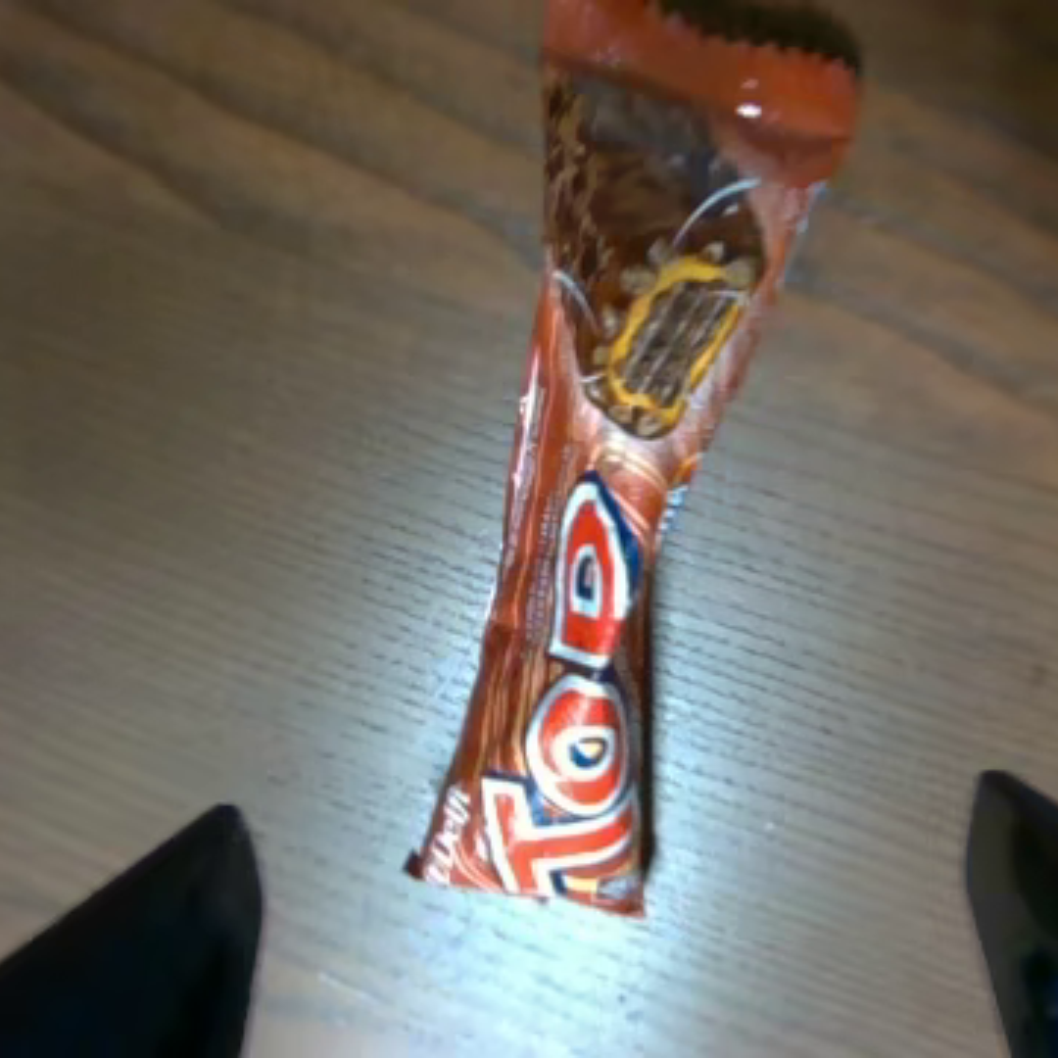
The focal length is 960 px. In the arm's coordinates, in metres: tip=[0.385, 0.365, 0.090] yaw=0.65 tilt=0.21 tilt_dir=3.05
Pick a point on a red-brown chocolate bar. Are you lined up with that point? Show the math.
Red-brown chocolate bar: at (697, 86)
Spot straight below the gripper: (669, 558)
Offset right in the image ≈ 0.004 m
Offset up in the image ≈ 0.084 m
Image right, in the arm's axes = (cos(yaw), sin(yaw)) = (cos(0.65), sin(0.65)) = (0.796, 0.605)
Image up, in the arm's axes = (-sin(yaw), cos(yaw)) = (-0.605, 0.796)
Move = offset right × image right + offset up × image up = 0.004 × (0.796, 0.605) + 0.084 × (-0.605, 0.796) = (-0.048, 0.069) m
New position = tip + move = (0.385, 0.365) + (-0.048, 0.069) = (0.337, 0.434) m
Length of the move = √((-0.048)² + 0.069²) = 0.084 m
Lined up (within 0.02 m)? 0.084 ≥ 0.02, so no
